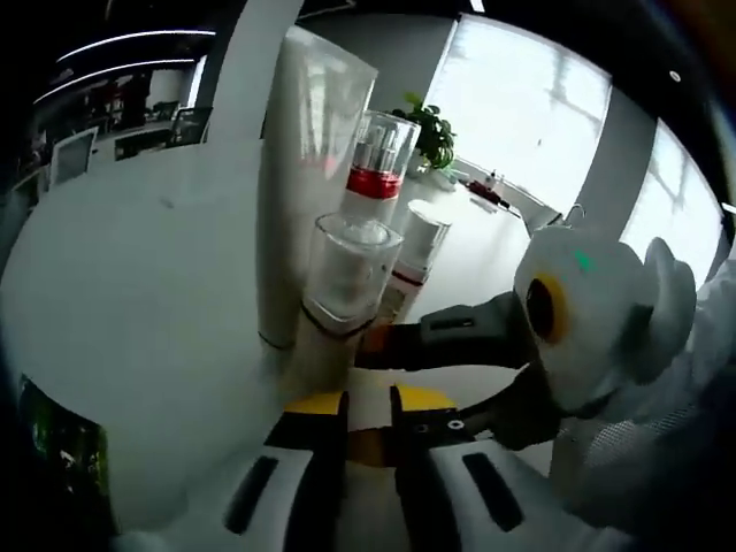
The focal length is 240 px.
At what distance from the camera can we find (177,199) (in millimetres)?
293

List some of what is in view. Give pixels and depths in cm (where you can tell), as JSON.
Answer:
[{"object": "clear square cap", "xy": [345, 282]}, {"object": "tall white plastic tube", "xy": [301, 173], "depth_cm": 8.0}, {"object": "red band", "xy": [374, 184]}, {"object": "white round table", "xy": [138, 288]}]

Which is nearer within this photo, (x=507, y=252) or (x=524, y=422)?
(x=524, y=422)

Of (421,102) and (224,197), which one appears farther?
(421,102)

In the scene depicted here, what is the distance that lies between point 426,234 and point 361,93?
0.265 ft

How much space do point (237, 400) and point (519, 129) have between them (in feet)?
8.595

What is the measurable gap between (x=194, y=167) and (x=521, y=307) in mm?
669

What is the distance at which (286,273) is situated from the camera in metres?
0.104

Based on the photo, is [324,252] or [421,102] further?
[421,102]

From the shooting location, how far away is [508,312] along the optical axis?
0.411 ft

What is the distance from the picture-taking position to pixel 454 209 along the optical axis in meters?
0.690

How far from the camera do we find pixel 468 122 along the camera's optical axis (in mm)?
1926

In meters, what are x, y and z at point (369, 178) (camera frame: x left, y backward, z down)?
(0.001, -0.128, -0.055)

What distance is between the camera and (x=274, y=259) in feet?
0.321

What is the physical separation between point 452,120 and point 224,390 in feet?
8.761

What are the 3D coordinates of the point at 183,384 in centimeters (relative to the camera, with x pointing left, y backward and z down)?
(12.7, -11.4, 7.3)

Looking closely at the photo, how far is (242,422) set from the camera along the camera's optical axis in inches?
4.48

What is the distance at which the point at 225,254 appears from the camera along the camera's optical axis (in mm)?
232
